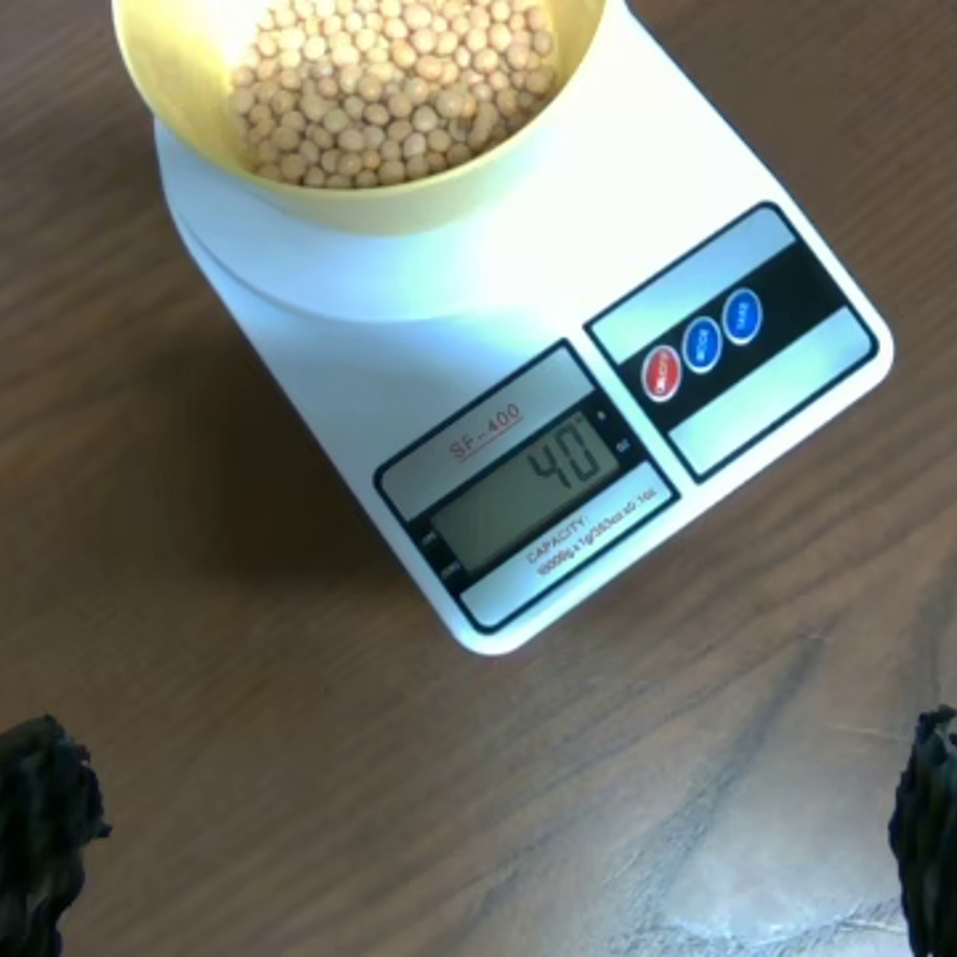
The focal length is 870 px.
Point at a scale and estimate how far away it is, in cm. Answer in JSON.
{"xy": [551, 362], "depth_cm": 24.3}
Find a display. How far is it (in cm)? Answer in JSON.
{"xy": [562, 466], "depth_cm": 24.0}
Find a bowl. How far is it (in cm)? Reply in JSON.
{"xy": [184, 38], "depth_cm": 21.3}
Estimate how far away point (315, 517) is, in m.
0.260
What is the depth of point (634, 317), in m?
0.245
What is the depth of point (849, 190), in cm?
27.2
